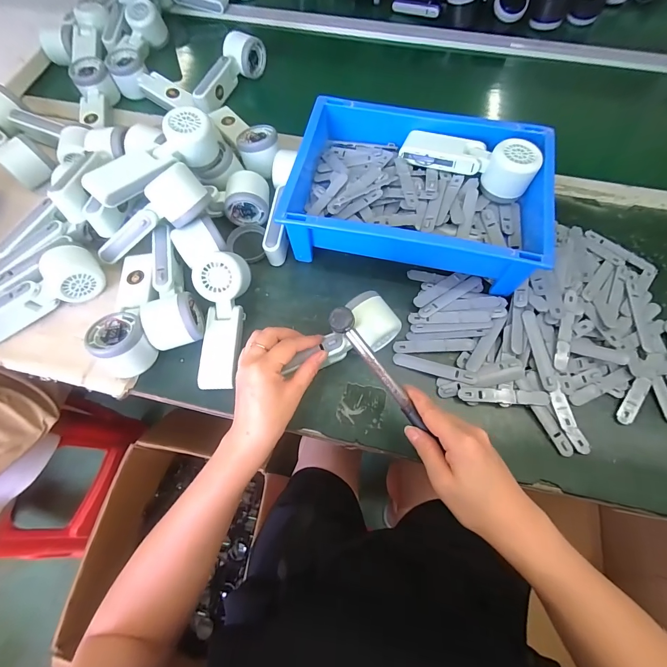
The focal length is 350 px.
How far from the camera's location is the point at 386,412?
0.391m

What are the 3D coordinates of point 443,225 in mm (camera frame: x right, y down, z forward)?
(134, -132, 424)

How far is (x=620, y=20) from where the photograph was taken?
0.734 m

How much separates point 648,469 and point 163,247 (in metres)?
0.596

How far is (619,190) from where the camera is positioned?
50.2 centimetres

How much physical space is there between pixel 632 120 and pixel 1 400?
1.665 meters

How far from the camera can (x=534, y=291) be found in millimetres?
413

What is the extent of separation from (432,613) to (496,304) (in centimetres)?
39.4

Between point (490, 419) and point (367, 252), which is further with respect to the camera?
point (367, 252)

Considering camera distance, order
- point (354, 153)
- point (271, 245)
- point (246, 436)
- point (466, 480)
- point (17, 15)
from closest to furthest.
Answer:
point (466, 480), point (246, 436), point (271, 245), point (354, 153), point (17, 15)

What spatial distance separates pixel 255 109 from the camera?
66.5 centimetres

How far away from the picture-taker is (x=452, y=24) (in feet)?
2.210

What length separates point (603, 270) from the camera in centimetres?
44.1

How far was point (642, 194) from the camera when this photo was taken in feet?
1.615

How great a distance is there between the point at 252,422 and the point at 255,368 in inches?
1.97

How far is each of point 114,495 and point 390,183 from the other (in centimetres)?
84.0

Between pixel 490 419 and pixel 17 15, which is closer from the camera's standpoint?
pixel 490 419

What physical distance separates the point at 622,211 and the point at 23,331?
0.810 meters

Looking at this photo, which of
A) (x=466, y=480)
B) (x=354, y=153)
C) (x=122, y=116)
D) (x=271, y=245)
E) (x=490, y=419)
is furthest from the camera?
(x=122, y=116)

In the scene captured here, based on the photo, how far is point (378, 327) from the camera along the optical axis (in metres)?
0.378

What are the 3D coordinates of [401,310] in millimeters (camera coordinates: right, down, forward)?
(86, -29, 439)

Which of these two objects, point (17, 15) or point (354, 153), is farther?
point (17, 15)

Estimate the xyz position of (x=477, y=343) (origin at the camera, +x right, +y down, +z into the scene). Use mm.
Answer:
(170, 11, 411)
